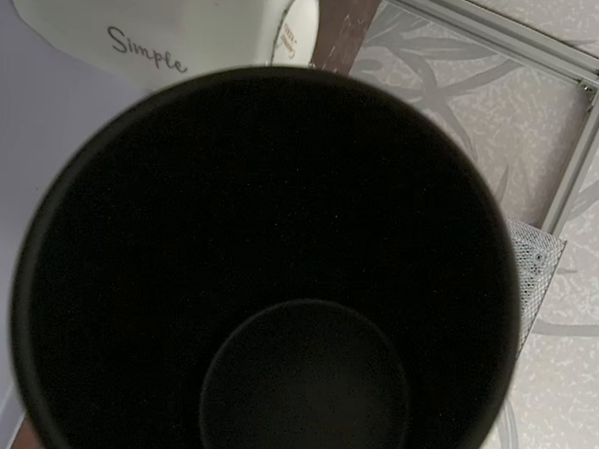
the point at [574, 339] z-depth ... 71.3 centimetres
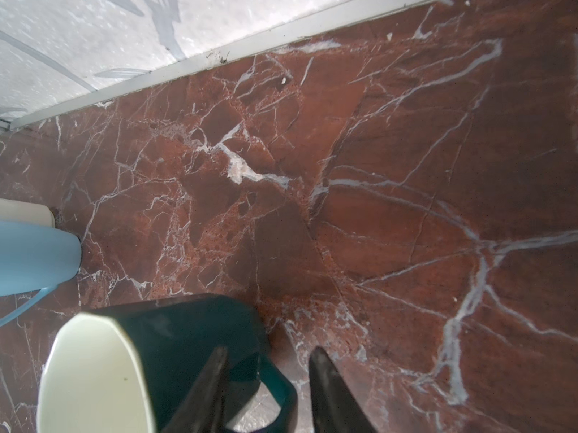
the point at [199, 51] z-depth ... 27.7 centimetres
